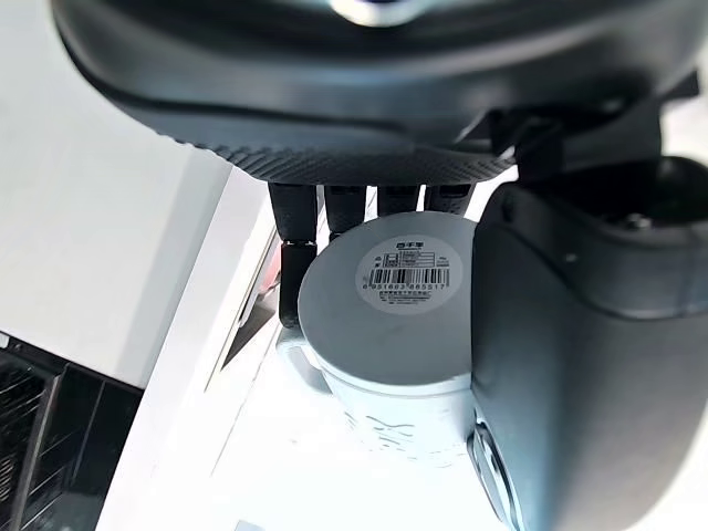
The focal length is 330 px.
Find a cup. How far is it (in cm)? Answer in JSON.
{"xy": [387, 321], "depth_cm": 8.4}
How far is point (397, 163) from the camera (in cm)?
7.2
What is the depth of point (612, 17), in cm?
3.7
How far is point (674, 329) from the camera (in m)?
0.039
